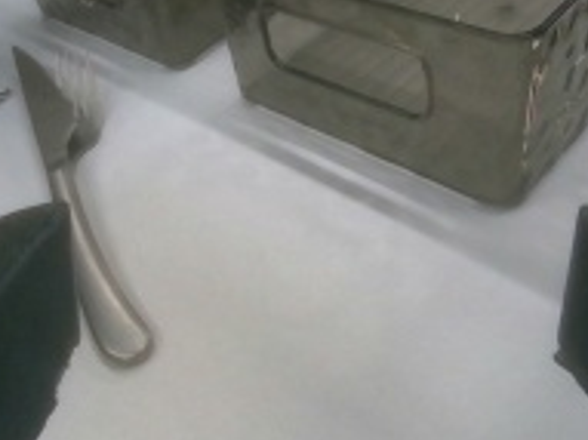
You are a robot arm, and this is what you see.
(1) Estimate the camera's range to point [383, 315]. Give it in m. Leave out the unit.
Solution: 0.23
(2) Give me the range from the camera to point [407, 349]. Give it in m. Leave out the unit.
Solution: 0.22
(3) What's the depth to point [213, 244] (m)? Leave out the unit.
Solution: 0.27
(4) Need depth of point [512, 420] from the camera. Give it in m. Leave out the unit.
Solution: 0.20
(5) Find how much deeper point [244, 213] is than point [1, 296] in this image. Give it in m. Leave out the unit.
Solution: 0.21
